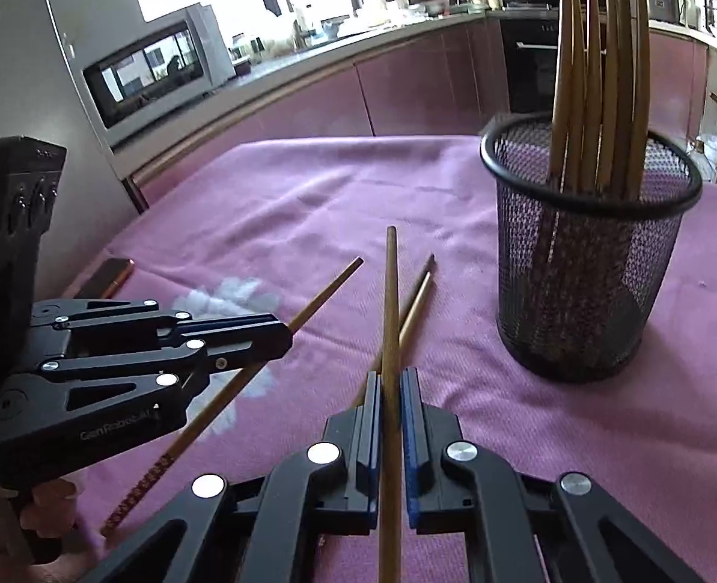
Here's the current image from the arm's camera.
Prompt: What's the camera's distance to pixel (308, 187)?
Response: 35.0 centimeters

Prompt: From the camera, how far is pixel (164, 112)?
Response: 69.8 centimeters

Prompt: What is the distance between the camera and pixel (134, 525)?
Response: 14.2 centimeters

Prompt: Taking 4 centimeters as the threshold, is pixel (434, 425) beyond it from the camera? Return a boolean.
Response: True

